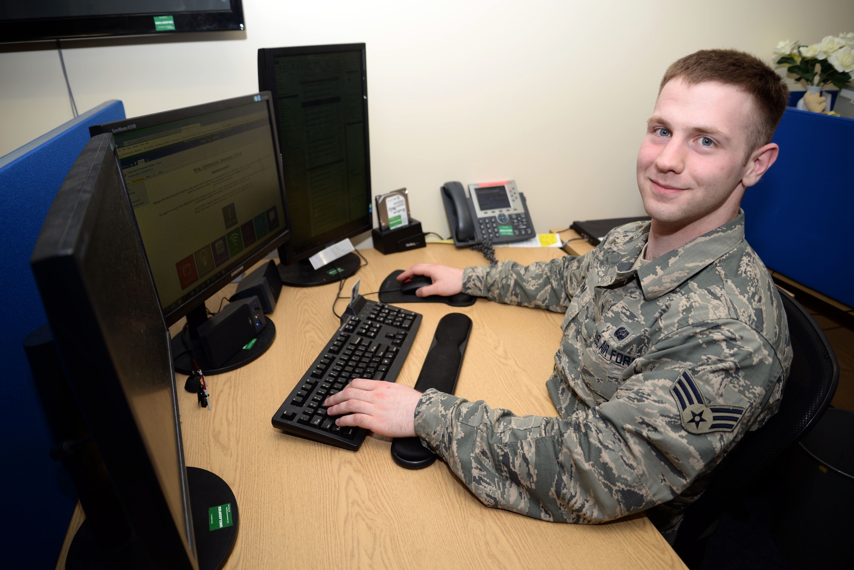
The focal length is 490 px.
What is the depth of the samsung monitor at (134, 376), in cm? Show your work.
Edges: (104, 133), (156, 567)
True size ≈ 36.3 cm
Size in the image = sqrt((156 - 104)^2 + (567 - 133)^2) = 437 px
Depth = focal length * true size / size in the image = 490 * 36.3 / 437 = 40.7 cm
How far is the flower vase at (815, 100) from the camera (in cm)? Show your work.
Edges: (796, 103), (830, 103)
True size ≈ 11.6 cm
Size in the image = 830 - 796 = 34 px
Depth = focal length * true size / size in the image = 490 * 11.6 / 34 = 167.2 cm
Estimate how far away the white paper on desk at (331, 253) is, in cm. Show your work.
Edges: (311, 263), (351, 242)
True size ≈ 13.4 cm
Size in the image = sqrt((351 - 311)^2 + (263 - 242)^2) = 45 px
Depth = focal length * true size / size in the image = 490 * 13.4 / 45 = 145.9 cm
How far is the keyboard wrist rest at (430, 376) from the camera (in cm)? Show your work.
Edges: (451, 312), (410, 469)
True size ≈ 33.7 cm
Size in the image = sqrt((451 - 410)^2 + (469 - 312)^2) = 162 px
Depth = focal length * true size / size in the image = 490 * 33.7 / 162 = 101.9 cm
